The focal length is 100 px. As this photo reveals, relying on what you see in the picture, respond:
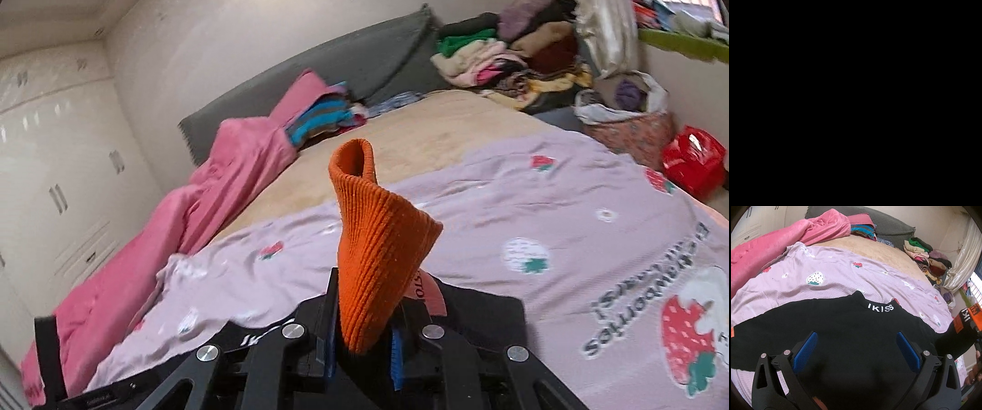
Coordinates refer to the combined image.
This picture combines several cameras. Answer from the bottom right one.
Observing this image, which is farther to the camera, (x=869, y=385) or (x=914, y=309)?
(x=914, y=309)

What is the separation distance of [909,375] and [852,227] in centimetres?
158.9

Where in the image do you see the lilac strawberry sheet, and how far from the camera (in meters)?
(828,269), 0.333 meters

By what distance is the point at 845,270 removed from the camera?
36.6cm

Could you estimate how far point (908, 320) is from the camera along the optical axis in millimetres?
284

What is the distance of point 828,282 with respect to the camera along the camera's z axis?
27.6 centimetres

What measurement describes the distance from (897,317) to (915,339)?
0.09 meters

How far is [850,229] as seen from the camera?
988mm

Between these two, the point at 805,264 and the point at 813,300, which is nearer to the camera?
the point at 813,300

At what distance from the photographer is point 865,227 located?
108.2 centimetres

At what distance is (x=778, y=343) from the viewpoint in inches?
5.37

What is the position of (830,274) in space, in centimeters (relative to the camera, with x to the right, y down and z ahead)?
(-8.8, -10.7, 31.3)

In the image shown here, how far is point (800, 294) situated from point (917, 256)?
1671 mm

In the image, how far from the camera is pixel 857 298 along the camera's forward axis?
0.866 feet

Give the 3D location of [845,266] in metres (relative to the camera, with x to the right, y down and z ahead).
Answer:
(-0.048, -0.164, 0.381)

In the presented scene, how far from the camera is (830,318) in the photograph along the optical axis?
0.21m

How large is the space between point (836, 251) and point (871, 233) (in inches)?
43.32

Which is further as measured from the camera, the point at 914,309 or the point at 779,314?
the point at 914,309
